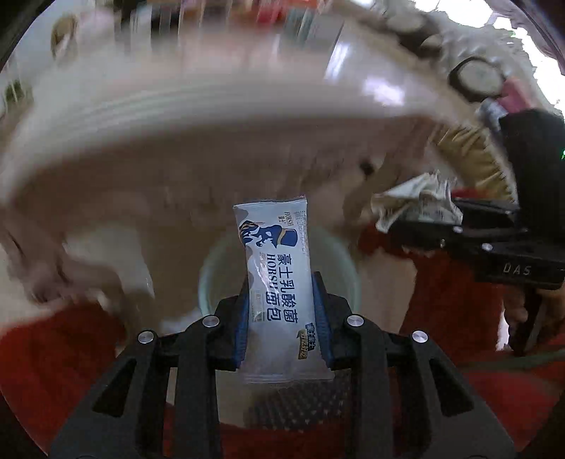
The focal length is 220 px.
The distance between the lens and the white-and-blue printed snack wrapper near [278, 282] is 9.4 cm.
The z-distance from the camera to the point at [202, 139] is 15.2 cm.
Relative to the camera, the point at [166, 340] sits at a depth of 6.1 cm.
Looking through the camera, the point at [445, 360] is about 4.6 cm away.
A straight line from the point at [187, 263] to the white-and-blue printed snack wrapper near [278, 282] would be 48.0 cm long.
As the crow flies, the point at [166, 340] to the point at [445, 360] is 9.5 cm.
Measured in 3D, the distance from the point at [180, 164] to the point at [299, 60] is 14.0 cm.
